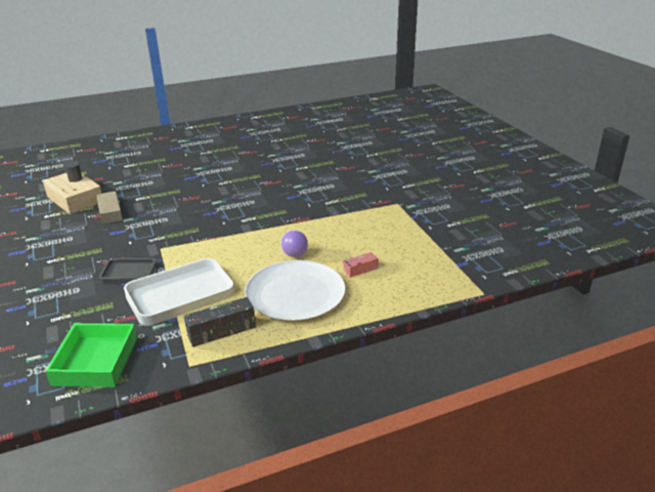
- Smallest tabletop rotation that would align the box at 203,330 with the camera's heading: 65°
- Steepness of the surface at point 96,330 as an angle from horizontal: 89°
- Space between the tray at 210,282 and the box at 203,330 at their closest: 6cm
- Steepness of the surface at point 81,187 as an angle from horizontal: 2°
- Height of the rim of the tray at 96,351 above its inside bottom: 3cm
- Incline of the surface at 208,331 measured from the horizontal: 90°
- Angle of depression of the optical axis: 32°
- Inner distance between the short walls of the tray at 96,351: 11cm
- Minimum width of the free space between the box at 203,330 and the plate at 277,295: 1cm
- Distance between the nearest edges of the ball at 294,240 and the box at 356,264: 9cm
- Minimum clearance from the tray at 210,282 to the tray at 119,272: 1cm
